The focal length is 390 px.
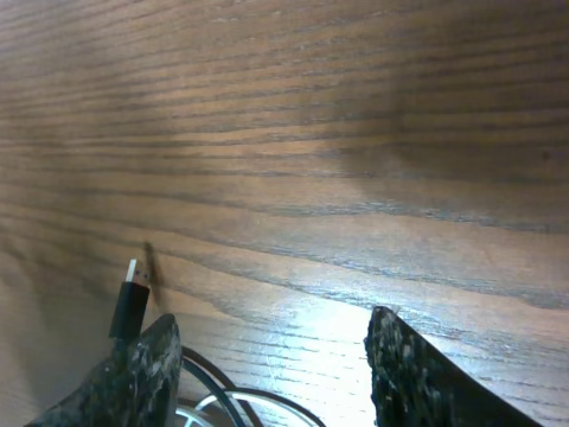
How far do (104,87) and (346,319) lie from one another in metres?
0.172

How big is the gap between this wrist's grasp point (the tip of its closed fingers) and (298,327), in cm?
7.9

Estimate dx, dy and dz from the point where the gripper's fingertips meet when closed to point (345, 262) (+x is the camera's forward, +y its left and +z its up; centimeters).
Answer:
(6.6, -3.0, 1.4)

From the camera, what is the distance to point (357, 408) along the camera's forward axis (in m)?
0.164

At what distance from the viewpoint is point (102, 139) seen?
0.206 meters

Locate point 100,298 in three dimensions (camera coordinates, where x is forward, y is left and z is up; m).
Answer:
(0.218, 0.107, -0.049)

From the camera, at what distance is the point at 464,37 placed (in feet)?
0.451

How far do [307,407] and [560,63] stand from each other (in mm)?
163

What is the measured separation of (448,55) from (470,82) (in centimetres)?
1.2

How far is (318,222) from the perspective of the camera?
0.164 metres

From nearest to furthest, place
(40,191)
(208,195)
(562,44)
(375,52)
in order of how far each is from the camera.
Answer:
(562,44) < (375,52) < (208,195) < (40,191)

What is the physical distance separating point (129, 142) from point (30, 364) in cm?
17.3

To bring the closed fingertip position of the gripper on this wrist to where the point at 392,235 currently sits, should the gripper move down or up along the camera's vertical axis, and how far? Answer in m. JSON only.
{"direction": "up", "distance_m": 0.026}

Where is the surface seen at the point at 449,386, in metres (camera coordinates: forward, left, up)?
(0.063, -0.027, -0.028)

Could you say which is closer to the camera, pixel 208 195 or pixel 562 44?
pixel 562 44

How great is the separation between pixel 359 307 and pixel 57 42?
21.9cm

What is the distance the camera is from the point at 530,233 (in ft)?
0.443

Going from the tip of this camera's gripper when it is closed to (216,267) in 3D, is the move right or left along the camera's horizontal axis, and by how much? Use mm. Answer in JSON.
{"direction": "left", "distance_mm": 28}

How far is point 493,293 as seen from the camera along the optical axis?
0.463 ft

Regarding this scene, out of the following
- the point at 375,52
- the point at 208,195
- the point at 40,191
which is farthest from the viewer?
the point at 40,191

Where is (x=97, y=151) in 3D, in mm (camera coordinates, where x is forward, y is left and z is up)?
(208, 104, 35)

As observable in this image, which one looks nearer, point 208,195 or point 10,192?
point 208,195

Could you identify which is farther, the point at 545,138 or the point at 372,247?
the point at 372,247

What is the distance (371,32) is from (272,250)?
98 mm

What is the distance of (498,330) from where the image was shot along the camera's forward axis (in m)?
0.142

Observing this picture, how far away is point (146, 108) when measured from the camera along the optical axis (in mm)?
193

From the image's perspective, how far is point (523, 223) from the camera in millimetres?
136
